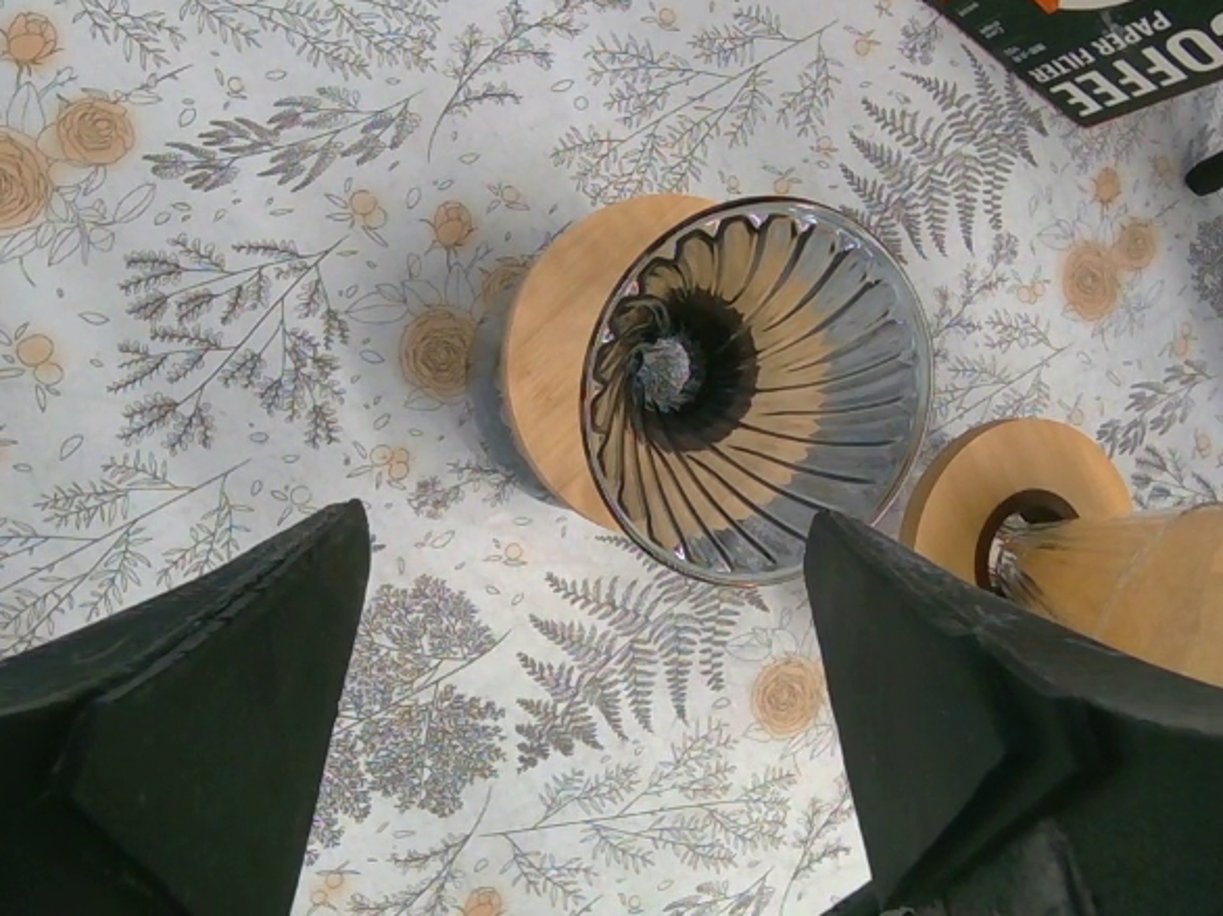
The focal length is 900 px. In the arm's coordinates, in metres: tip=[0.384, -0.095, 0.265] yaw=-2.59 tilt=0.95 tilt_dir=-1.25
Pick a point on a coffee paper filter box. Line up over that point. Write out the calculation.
Coffee paper filter box: pixel (1128, 9)
Where the gripper would land: (413, 488)
Offset right in the picture ≈ 0.305 m
Offset up in the picture ≈ 0.220 m
Picture right, in the arm's axes = (cos(yaw), sin(yaw)) = (cos(-2.59), sin(-2.59)) = (-0.852, -0.524)
Picture up, in the arm's axes = (-sin(yaw), cos(yaw)) = (0.524, -0.852)
Move = offset right · picture right + offset up · picture up = 0.305 · (-0.852, -0.524) + 0.220 · (0.524, -0.852) = (-0.145, -0.347) m
Target = tip + move = (0.384, -0.095) + (-0.145, -0.347) = (0.239, -0.442) m
Distance to move = √((-0.145)² + (-0.347)²) = 0.376 m
Lined up to begin with (within 0.02 m)? 0.376 ≥ 0.02, so no
